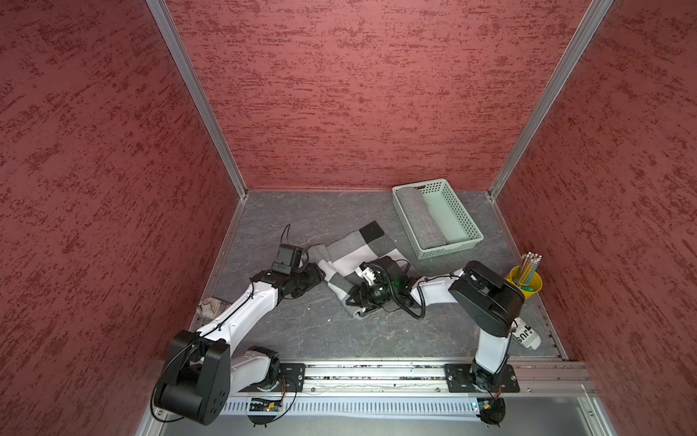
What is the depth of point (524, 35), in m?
0.776
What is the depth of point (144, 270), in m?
0.695
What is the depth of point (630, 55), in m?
0.652
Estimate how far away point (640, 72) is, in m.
0.627
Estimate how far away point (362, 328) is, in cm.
85.1
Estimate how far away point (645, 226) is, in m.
0.612
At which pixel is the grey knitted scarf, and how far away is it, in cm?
(413, 201), 108.8 cm
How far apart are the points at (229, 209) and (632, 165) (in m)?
1.349
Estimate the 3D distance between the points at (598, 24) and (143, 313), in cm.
147.2
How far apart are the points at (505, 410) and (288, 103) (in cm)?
115.3
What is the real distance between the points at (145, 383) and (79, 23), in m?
0.857
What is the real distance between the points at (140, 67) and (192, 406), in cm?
79.3
